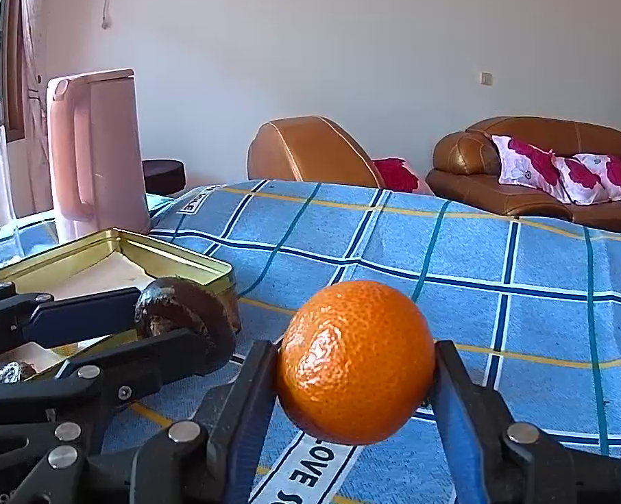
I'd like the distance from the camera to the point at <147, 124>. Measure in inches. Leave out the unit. 92.7
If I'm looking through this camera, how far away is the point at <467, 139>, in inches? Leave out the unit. 97.2
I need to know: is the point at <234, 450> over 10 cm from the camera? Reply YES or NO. NO
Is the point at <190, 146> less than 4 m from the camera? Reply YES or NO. YES
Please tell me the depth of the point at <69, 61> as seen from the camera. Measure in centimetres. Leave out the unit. 209.9
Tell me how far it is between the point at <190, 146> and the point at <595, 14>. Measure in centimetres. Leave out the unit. 334.4
